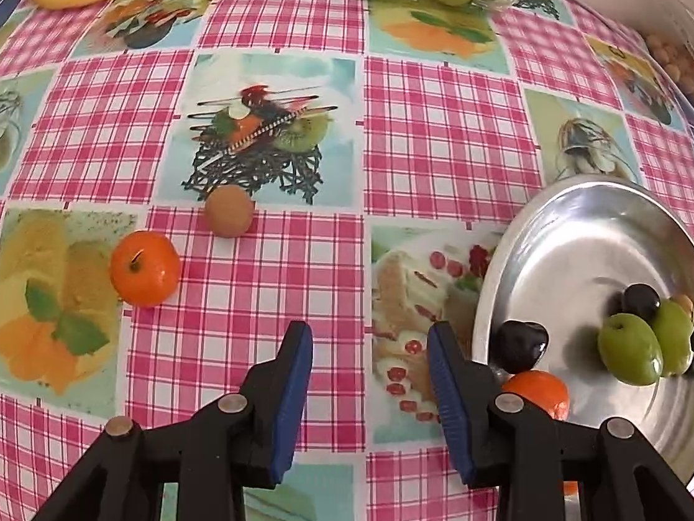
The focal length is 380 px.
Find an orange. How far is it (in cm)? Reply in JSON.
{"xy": [145, 266], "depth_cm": 15.4}
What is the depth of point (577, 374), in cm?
19.6
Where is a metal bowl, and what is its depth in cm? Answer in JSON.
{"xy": [591, 237], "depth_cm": 22.9}
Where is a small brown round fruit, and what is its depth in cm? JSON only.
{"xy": [228, 209], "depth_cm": 18.0}
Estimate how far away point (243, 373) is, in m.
0.171
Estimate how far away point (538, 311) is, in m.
0.206
